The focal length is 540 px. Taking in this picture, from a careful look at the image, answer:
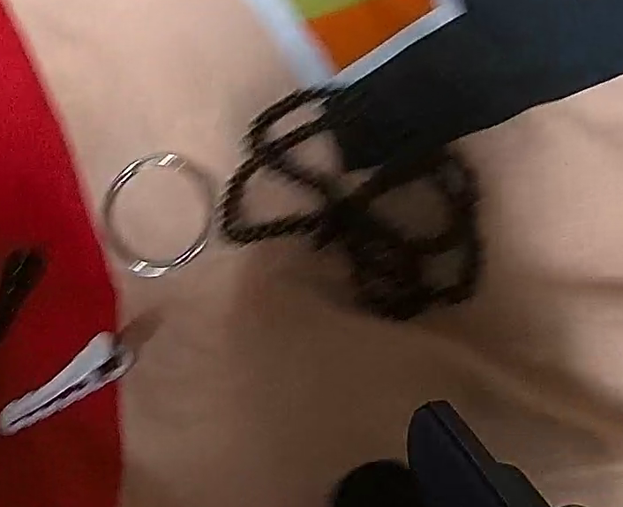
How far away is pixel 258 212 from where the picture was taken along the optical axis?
196 millimetres

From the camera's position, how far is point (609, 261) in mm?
157

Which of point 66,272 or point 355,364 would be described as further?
point 66,272

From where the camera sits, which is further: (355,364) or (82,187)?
(82,187)

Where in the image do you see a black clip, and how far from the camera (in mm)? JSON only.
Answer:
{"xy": [7, 298], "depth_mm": 205}

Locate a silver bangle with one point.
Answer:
(159, 215)

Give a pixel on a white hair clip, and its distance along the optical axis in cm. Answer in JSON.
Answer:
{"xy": [64, 387], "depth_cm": 17.5}

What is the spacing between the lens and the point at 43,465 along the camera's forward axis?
0.526 feet

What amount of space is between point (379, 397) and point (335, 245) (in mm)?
53

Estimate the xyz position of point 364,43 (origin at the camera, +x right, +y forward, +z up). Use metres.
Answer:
(0.022, 0.190, 0.076)

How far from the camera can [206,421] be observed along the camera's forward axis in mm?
166

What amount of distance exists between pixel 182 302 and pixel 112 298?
0.104ft

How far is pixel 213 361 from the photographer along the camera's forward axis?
0.575 ft

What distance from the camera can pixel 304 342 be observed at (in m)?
0.162

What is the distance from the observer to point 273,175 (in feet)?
0.651

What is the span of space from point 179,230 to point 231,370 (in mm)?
65

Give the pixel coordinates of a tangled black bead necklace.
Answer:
(360, 210)

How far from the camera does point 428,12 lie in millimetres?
180

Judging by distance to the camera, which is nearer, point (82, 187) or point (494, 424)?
point (494, 424)

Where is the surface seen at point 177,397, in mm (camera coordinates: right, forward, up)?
(-44, 174, -48)

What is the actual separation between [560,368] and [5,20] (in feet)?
0.898
